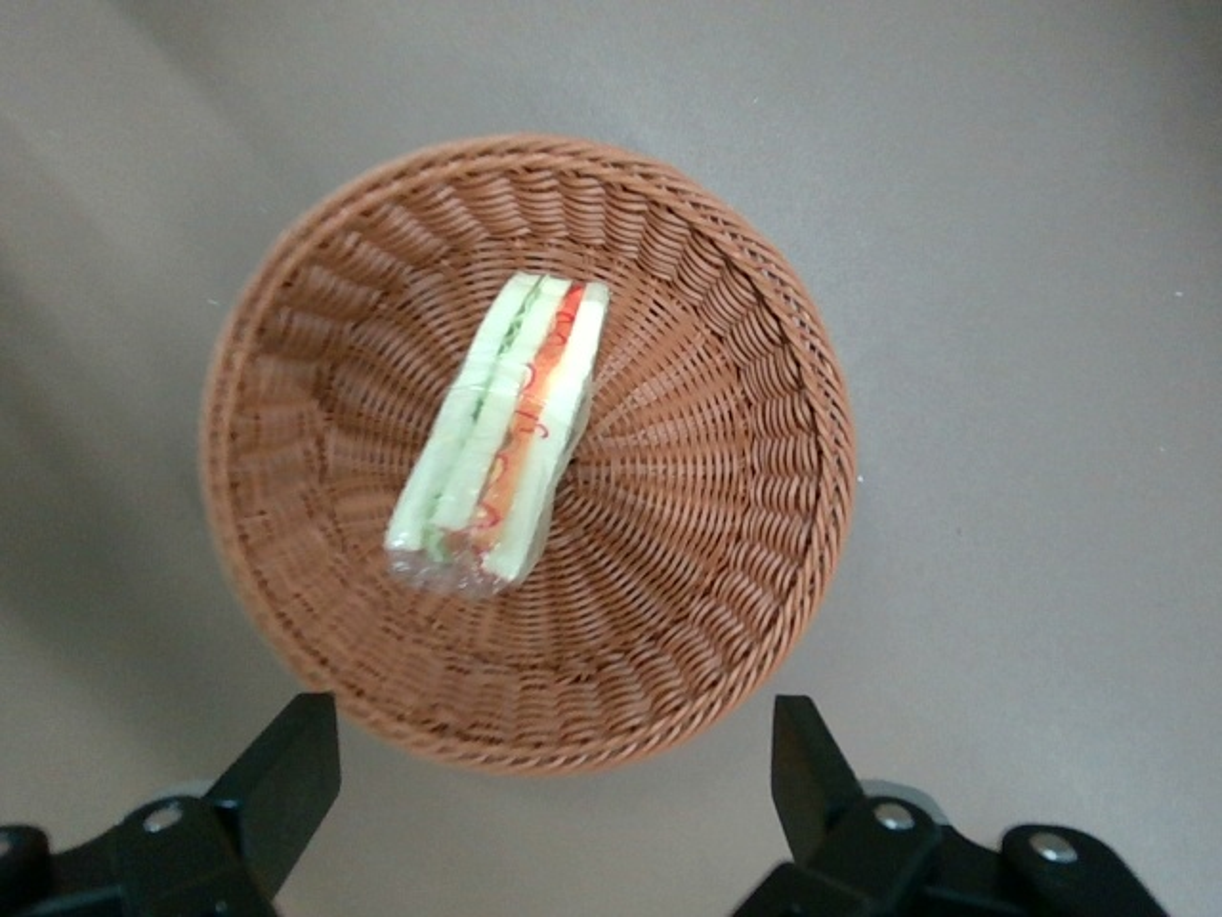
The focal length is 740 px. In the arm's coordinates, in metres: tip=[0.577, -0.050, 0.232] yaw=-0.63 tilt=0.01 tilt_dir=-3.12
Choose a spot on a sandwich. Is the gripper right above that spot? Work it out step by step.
Sandwich: at (499, 434)
Where the gripper would land: (592, 499)
Offset right in the picture ≈ -0.032 m
Offset up in the picture ≈ 0.044 m
Picture right, in the arm's axes = (cos(yaw), sin(yaw)) = (cos(-0.63), sin(-0.63)) = (0.808, -0.589)
Picture up, in the arm's axes = (-sin(yaw), cos(yaw)) = (0.589, 0.808)
Move = offset right · picture right + offset up · picture up = -0.032 · (0.808, -0.589) + 0.044 · (0.589, 0.808) = (0.000, 0.054) m
Target = tip + move = (0.577, -0.050) + (0.000, 0.054) = (0.577, 0.004) m
Distance to move = √(0.000² + 0.054²) = 0.054 m
Lined up (within 0.02 m)? 0.054 ≥ 0.02, so no
